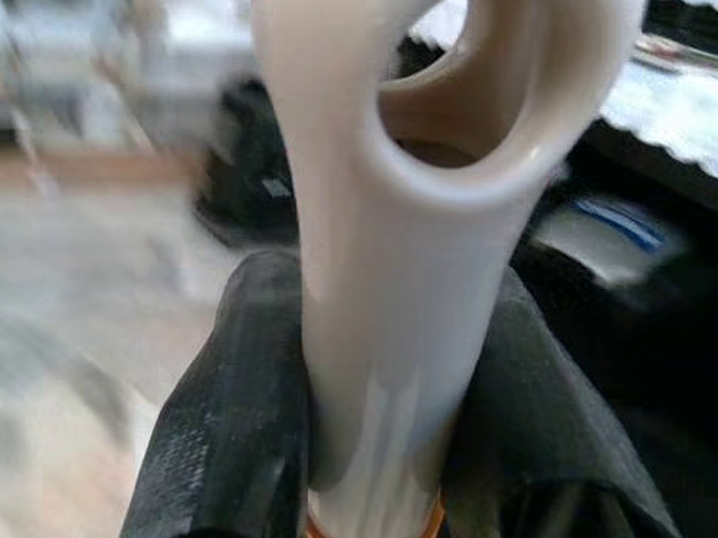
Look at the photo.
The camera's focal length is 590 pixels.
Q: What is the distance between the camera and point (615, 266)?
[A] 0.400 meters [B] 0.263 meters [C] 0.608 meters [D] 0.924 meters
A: [D] 0.924 meters
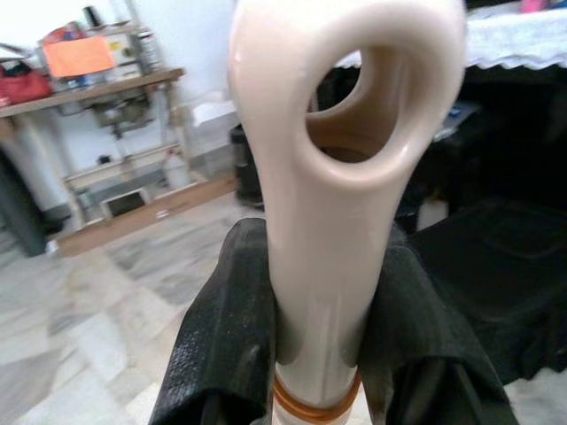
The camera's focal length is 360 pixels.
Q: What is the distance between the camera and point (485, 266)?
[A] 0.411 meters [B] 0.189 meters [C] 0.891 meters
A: [C] 0.891 meters
